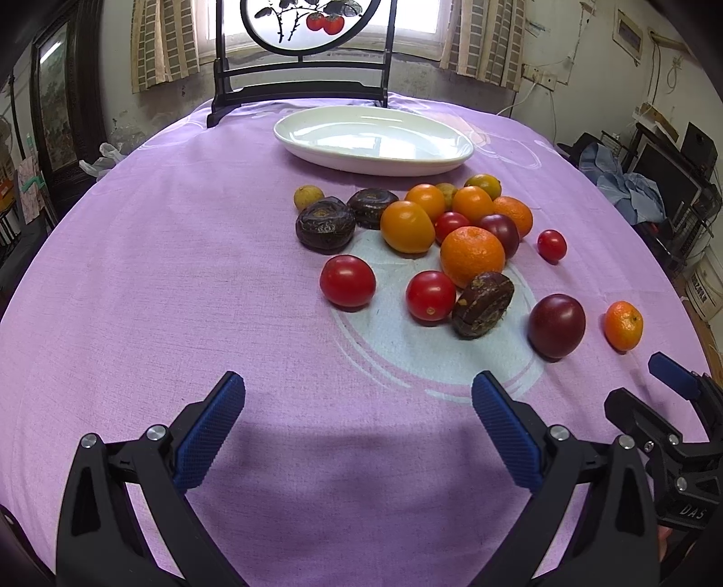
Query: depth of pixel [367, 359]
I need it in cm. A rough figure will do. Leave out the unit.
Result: 14
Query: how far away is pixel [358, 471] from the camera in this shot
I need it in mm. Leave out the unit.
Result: 108
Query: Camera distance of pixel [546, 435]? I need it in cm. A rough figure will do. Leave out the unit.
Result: 6
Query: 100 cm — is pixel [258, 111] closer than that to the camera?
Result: yes
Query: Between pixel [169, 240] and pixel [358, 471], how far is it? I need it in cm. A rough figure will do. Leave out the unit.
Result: 22
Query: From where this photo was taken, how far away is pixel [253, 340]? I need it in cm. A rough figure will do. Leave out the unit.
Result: 15
